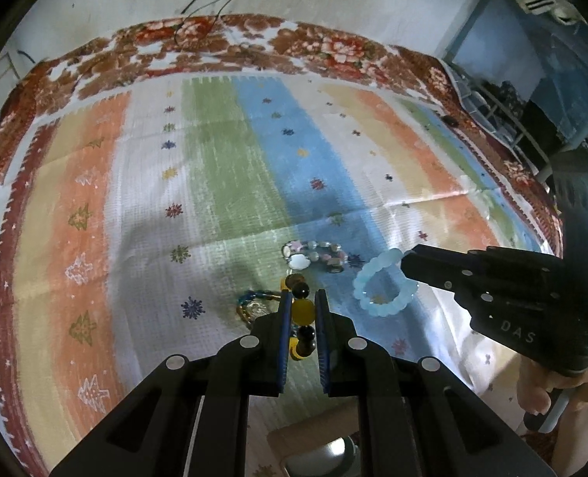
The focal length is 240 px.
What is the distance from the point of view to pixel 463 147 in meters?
0.603

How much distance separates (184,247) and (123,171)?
6.11 inches

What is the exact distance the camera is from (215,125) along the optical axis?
1.104 feet

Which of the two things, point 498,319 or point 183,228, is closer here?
point 498,319

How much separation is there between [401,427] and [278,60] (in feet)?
2.497

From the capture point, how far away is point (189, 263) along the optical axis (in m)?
0.225

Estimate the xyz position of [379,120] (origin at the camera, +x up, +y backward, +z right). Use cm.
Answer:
(28.0, -48.8, 19.9)

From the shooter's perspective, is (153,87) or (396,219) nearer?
(396,219)

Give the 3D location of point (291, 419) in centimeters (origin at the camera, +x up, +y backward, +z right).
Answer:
(-16.8, -17.4, -0.4)

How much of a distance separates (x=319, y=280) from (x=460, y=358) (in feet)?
0.748

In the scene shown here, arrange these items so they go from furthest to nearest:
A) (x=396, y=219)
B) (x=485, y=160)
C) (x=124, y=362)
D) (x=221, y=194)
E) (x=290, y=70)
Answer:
(x=485, y=160) → (x=290, y=70) → (x=396, y=219) → (x=221, y=194) → (x=124, y=362)

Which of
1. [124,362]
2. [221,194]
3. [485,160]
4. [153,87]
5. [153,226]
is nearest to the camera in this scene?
[124,362]

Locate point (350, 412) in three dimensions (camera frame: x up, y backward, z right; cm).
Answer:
(-16.0, -17.2, 5.1)

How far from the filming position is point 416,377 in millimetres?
60

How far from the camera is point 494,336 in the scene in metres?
0.072

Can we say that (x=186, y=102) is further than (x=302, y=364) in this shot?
Yes

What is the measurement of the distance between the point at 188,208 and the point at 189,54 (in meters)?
0.542

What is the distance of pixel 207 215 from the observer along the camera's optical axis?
10.10 inches

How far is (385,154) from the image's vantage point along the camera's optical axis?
0.411 meters

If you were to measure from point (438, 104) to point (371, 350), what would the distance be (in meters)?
1.100

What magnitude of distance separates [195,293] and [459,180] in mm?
584

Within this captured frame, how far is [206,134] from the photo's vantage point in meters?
0.321

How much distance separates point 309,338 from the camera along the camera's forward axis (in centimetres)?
11.2
